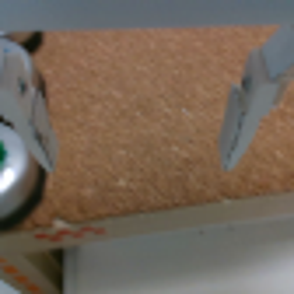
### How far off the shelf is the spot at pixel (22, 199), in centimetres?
1.9

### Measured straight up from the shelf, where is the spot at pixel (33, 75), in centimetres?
3.1

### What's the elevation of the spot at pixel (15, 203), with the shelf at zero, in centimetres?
2.0

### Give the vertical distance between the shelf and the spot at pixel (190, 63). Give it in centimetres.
0.0

